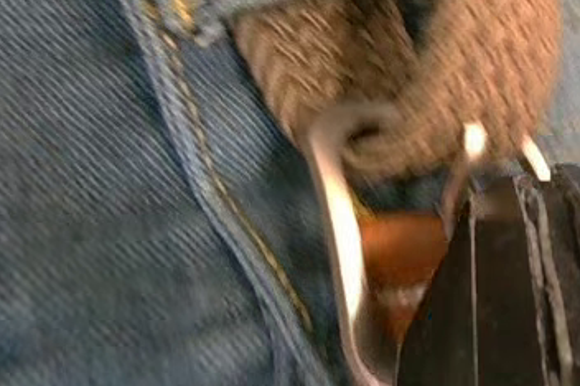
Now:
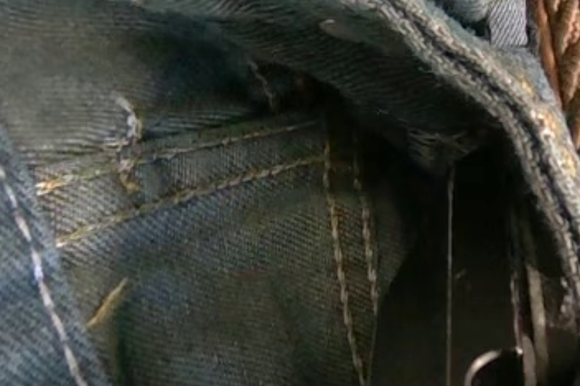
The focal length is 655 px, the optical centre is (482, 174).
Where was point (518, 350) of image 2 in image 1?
on the gripper
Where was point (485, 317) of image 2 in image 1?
on the gripper
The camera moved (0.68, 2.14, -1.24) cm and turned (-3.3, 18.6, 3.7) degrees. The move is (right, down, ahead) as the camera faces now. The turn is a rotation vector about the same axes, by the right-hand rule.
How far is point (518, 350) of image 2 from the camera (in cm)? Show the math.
Same point in image 1: it moves with the camera, so can't triangulate
Depth by eye ≈ 5.7 cm
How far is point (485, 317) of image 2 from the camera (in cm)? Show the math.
Same point in image 1: it moves with the camera, so can't triangulate
Depth by eye ≈ 5.9 cm
